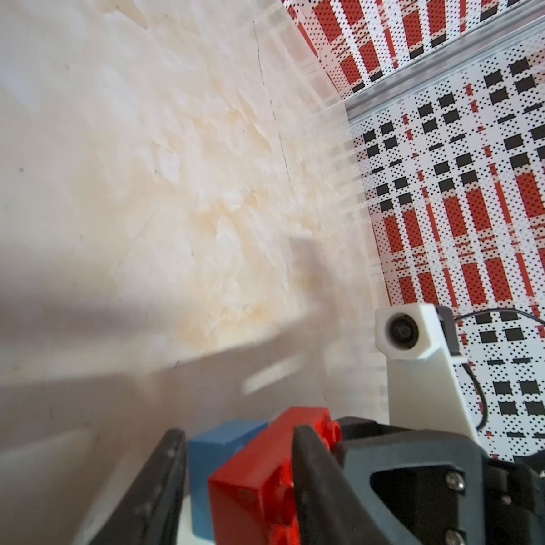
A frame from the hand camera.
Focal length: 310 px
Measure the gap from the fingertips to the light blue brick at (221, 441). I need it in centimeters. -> 2.8
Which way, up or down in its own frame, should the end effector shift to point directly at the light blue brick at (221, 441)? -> down
